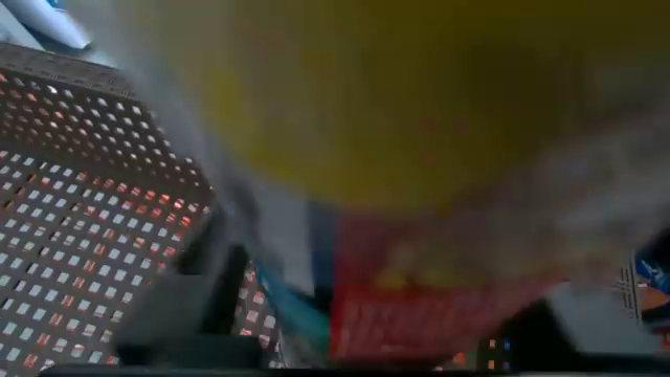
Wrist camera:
Input: Are the camera and the spot at (142, 126) separated by more than 400 mm? Answer in JSON.
Output: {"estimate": false}
Input: Kindly provide the distance between the spot at (58, 130) and the spot at (115, 213). Answer in mm. Answer in JSON.
Output: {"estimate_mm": 66}
Input: What is the distance between the camera and the spot at (115, 213)? Answer in mm. Answer in JSON.
Output: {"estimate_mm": 242}
Input: Any idea how far the spot at (38, 298) is from the spot at (142, 126)? Answer in mm. Answer in JSON.
Output: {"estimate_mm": 132}
Input: Depth of the spot at (38, 298) from the viewer? Answer in mm. Answer in JSON.
Output: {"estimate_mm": 218}
Input: How far off is the spot at (58, 130) from whoever took this picture? Answer in mm. Answer in JSON.
Output: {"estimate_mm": 228}
Input: how far is the spot at (157, 241) from the spot at (35, 195) in real life
Answer in mm. Answer in JSON.
Output: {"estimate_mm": 102}
Input: From this vantage point, how far off is the spot at (124, 282)? Answer in mm. Answer in JSON.
Output: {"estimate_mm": 222}
